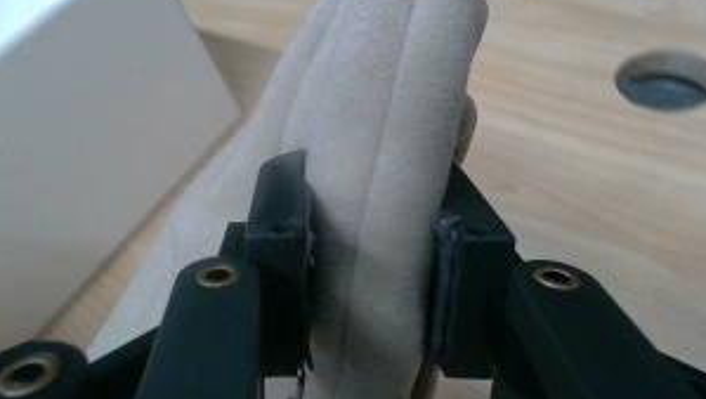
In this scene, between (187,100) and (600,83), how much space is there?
0.253 m

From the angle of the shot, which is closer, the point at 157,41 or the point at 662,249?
the point at 662,249

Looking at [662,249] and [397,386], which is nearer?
[397,386]

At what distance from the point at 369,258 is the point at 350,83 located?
1.14 inches

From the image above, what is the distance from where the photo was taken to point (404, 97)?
0.270 ft

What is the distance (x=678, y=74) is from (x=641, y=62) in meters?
0.021

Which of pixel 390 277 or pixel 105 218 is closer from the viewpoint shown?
pixel 390 277

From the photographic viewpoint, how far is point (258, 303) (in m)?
0.065

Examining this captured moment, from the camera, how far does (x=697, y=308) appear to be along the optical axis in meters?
0.229

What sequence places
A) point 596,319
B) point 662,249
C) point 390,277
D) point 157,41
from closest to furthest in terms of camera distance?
1. point 596,319
2. point 390,277
3. point 662,249
4. point 157,41

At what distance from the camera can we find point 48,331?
0.299 meters

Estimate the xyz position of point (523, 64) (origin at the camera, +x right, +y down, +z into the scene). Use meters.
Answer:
(0.108, -0.087, 0.336)

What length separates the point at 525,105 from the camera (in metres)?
0.316

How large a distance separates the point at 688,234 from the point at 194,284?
0.817 feet

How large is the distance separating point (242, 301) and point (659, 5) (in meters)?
0.369

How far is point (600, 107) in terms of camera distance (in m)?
0.302

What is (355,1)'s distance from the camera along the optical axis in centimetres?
8.6

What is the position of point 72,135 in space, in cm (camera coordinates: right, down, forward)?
(-15.6, -3.5, 26.9)

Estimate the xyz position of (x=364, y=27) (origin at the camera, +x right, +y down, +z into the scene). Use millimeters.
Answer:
(2, -28, 83)

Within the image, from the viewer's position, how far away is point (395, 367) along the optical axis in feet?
0.290

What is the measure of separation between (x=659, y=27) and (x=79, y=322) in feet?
1.303

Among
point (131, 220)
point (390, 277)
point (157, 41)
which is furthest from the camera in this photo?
point (131, 220)

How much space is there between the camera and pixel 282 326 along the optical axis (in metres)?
0.079
